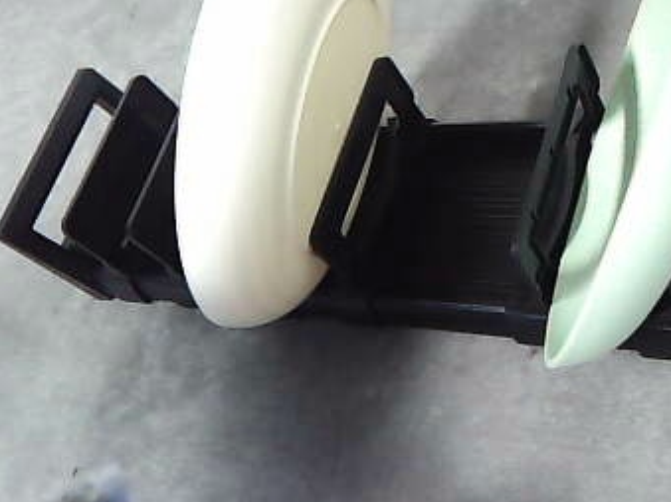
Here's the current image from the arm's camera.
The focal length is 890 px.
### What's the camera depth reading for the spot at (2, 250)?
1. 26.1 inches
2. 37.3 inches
1. 26.1 inches

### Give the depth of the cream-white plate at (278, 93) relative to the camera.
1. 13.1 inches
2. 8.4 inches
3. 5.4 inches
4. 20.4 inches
1. 13.1 inches

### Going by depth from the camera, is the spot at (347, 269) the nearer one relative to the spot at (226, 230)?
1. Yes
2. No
2. No

